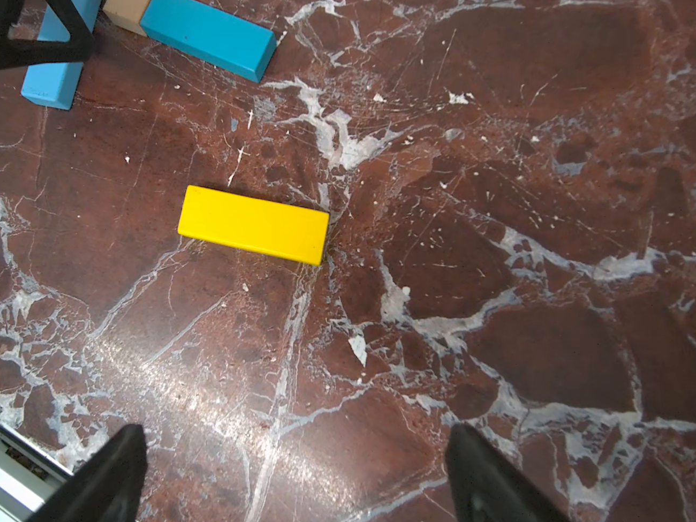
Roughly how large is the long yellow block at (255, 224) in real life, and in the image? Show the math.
Real size ≈ 9.0 cm
Edges: (182, 209), (325, 239)
Apparent size = sqrt((325 - 182)^2 + (239 - 209)^2) = 146 px
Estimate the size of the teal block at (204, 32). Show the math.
Real size ≈ 9.3 cm
Edges: (147, 8), (269, 59)
Apparent size = sqrt((269 - 147)^2 + (59 - 8)^2) = 132 px
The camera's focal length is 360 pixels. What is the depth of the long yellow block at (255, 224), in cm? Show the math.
Distance from the camera = focal length * real size / apparent size = 360 * 9.0 / 146 = 22.2 cm
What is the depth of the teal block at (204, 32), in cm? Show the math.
Distance from the camera = focal length * real size / apparent size = 360 * 9.3 / 132 = 25.4 cm
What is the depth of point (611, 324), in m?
0.207
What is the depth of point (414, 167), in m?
0.231
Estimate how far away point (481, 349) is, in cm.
21.3
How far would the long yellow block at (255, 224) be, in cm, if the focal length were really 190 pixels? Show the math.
Distance from the camera = focal length * real size / apparent size = 190 * 9.0 / 146 = 11.7 cm
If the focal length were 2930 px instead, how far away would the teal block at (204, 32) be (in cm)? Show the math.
Distance from the camera = focal length * real size / apparent size = 2930 * 9.3 / 132 = 206.4 cm
